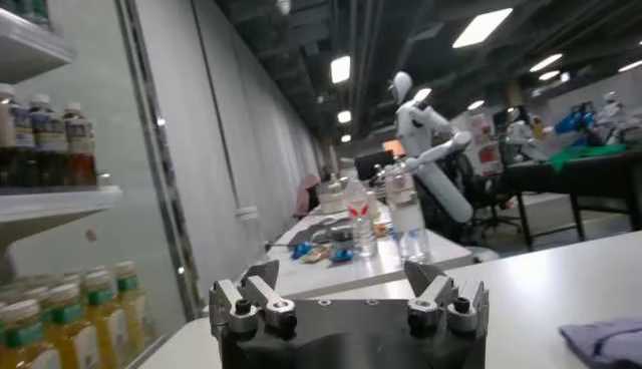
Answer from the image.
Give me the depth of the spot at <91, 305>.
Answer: 63.3 cm
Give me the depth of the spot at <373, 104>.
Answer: 622.5 cm
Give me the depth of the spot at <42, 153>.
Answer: 61.4 cm
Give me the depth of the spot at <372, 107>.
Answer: 623.4 cm
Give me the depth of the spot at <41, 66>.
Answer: 73.8 cm
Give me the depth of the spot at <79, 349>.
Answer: 55.2 cm
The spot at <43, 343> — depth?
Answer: 51.1 cm
